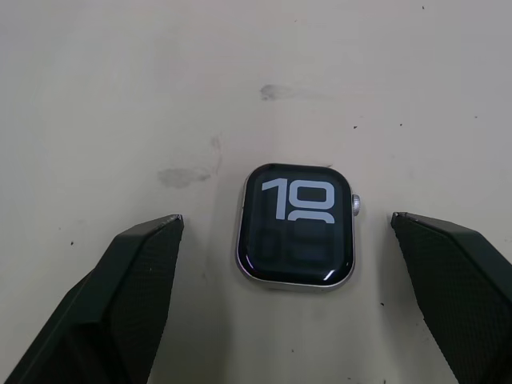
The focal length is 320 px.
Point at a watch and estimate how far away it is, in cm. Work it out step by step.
Pixel: (299, 208)
Edge pixels: (292, 290), (303, 165)
Apparent size = √((303 - 292)² + (290 - 165)²) = 125 px
True size ≈ 4.0 cm
Distance = focal length · true size / apparent size = 320 · 4.0 / 125 = 10.2 cm
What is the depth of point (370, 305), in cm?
9.0
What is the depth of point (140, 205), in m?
0.105
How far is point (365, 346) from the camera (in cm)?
8.5
